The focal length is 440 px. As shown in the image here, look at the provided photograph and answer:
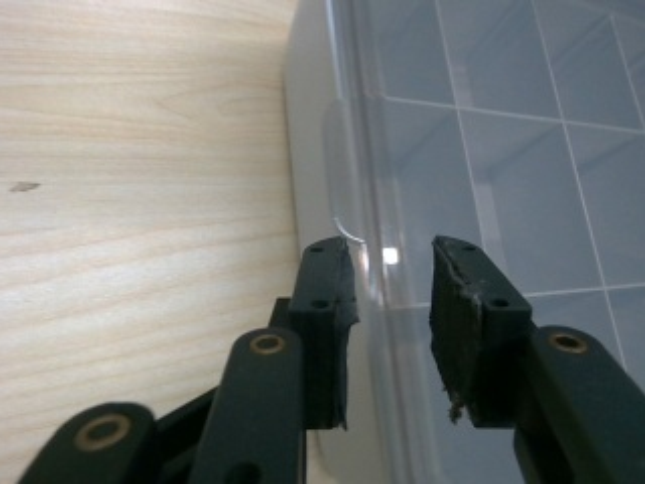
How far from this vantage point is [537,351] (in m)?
0.067

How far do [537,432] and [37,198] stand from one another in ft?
0.592

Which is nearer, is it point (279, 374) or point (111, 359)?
point (279, 374)

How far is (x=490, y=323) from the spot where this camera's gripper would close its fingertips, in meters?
0.042

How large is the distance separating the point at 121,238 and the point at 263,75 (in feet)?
0.334

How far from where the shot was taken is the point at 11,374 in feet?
0.507

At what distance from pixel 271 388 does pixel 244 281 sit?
0.129 metres

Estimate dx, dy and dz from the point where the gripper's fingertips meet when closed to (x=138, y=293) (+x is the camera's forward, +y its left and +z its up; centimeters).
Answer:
(6.1, 8.9, -1.2)

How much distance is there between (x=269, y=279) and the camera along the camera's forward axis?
19.2cm

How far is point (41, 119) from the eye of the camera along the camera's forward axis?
0.178m

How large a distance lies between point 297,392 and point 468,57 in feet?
0.723

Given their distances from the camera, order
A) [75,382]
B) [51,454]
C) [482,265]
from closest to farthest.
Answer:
[51,454] → [482,265] → [75,382]

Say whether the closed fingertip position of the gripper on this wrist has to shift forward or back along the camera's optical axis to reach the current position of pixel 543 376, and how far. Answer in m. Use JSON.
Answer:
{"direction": "back", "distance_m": 0.049}

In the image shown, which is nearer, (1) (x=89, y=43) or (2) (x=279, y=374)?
(2) (x=279, y=374)

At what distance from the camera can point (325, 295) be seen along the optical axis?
80 millimetres

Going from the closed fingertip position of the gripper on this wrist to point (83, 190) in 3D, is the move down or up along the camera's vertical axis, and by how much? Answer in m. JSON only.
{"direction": "up", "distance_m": 0.028}

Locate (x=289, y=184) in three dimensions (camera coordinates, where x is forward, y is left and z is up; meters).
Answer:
(0.206, 0.015, 0.027)

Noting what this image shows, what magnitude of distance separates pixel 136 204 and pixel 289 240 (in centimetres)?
6.4

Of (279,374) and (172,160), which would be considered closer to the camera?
(279,374)

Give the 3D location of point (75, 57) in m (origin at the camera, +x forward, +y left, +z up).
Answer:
(0.188, 0.102, 0.077)

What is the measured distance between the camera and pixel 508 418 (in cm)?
7.9

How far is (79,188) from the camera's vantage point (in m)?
0.176

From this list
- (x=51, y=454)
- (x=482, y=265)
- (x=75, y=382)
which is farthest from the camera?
(x=75, y=382)

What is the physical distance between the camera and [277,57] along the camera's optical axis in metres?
0.221

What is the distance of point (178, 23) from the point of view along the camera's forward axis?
0.207 m

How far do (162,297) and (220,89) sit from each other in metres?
0.098

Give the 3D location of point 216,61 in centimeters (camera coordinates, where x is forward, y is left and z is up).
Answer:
(20.9, 4.9, 8.5)
